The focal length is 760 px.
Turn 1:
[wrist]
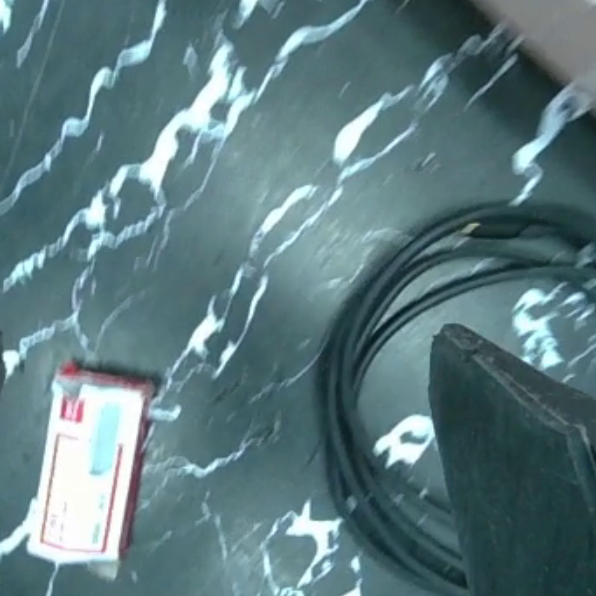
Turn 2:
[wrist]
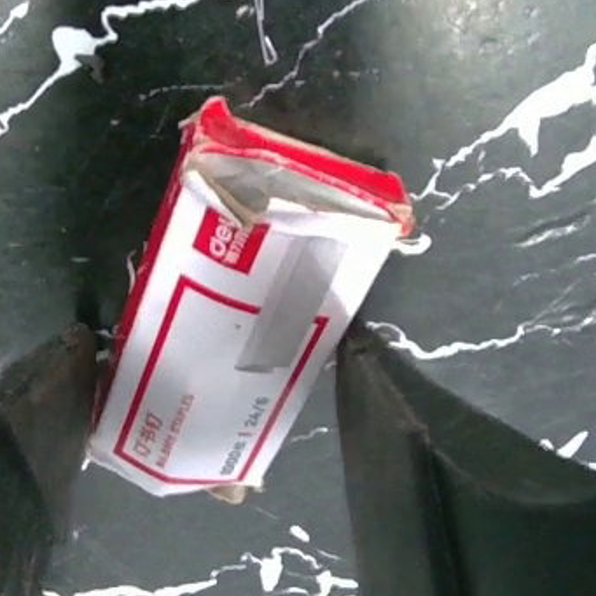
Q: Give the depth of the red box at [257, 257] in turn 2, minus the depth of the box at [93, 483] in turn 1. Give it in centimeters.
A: -16.8 cm.
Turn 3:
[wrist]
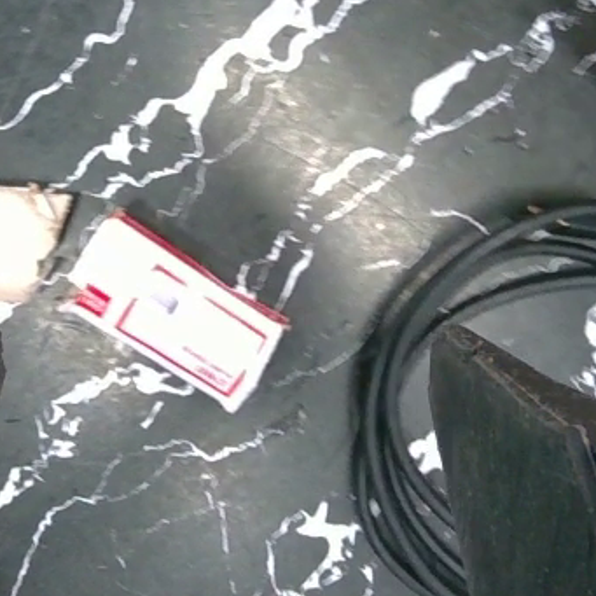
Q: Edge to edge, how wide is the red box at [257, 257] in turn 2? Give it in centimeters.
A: Approximately 3.6 cm.
